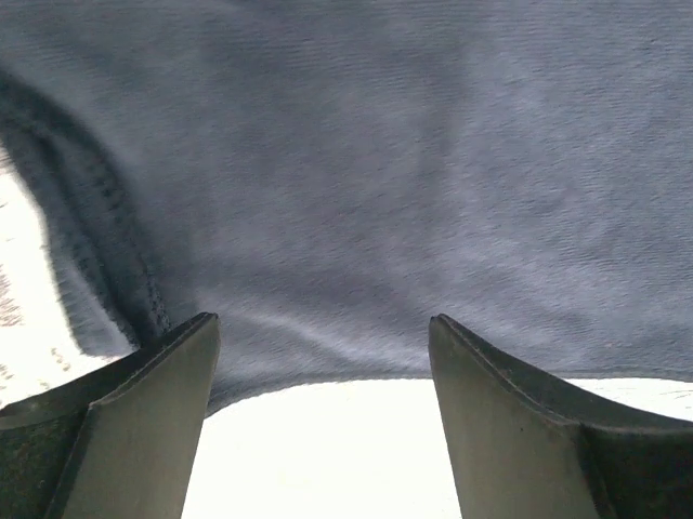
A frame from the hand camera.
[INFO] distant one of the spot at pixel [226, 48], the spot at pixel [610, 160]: The spot at pixel [610, 160]
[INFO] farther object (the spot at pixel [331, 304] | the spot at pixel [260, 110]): The spot at pixel [331, 304]
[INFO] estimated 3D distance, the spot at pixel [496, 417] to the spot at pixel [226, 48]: 115 mm
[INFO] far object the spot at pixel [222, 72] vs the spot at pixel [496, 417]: The spot at pixel [222, 72]
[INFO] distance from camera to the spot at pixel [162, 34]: 124 mm
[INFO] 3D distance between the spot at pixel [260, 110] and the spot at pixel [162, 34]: 33 mm
